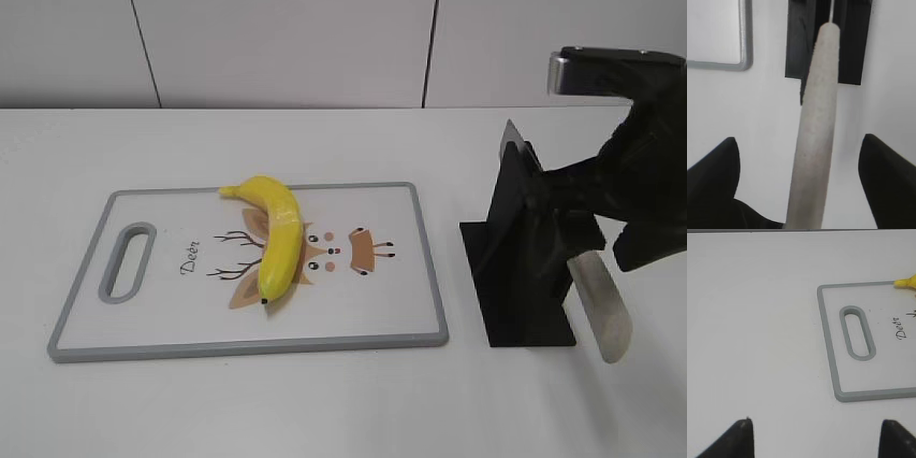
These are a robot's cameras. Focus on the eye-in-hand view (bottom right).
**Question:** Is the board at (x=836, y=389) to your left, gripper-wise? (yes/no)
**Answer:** No

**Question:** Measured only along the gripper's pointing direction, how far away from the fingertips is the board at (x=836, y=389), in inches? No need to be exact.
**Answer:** About 10 in

